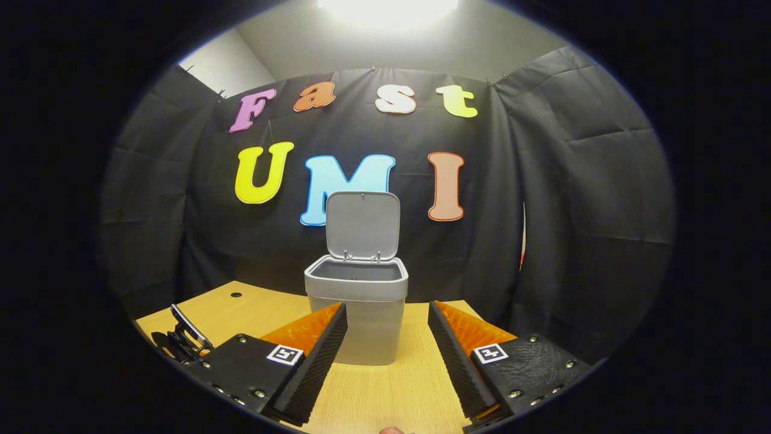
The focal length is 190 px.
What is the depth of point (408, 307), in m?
0.714
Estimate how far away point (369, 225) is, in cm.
48.9
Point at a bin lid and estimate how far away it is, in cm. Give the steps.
Location: (362, 211)
Edge pixels: (326, 225), (399, 225)
Span in the image = 399 - 326 = 73 px
Real span: about 18.9 cm
Distance = focal length * real span / span in the image = 190 * 18.9 / 73 = 49.2 cm
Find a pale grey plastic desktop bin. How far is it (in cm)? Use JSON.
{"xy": [357, 276], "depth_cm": 49.7}
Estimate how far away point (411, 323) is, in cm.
57.6
